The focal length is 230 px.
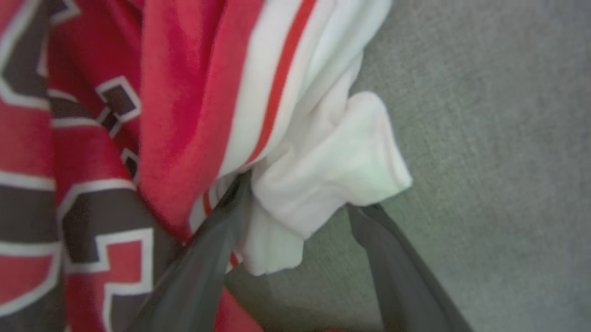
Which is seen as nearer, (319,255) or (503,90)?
(503,90)

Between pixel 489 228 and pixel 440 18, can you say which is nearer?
pixel 440 18

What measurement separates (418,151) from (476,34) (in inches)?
1.71

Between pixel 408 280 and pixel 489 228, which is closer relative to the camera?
pixel 408 280

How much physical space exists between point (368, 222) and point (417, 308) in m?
0.03

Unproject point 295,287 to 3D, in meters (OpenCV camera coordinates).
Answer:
(0.000, 0.072, 0.129)

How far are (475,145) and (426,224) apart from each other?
0.132 feet

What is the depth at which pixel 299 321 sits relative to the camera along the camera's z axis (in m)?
0.14

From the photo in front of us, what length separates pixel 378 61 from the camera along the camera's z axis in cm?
7.7

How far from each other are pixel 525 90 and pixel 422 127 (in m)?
0.04

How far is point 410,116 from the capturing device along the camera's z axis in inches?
3.31

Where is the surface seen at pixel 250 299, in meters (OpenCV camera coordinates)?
(-0.027, 0.083, 0.136)

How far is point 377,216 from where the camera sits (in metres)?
0.08

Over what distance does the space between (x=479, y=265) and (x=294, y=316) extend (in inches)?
4.27

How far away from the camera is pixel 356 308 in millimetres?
133

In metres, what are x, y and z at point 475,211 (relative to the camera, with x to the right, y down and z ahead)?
(0.082, 0.022, 0.100)

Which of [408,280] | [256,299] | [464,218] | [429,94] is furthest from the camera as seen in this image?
[256,299]

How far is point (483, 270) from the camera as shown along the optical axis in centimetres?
11.5

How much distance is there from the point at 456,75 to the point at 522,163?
0.164ft

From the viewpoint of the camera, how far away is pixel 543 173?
0.301 feet

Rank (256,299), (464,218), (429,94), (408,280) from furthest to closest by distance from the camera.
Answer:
(256,299) > (464,218) > (429,94) > (408,280)

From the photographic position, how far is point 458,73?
0.08 metres

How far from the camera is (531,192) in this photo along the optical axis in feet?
0.31
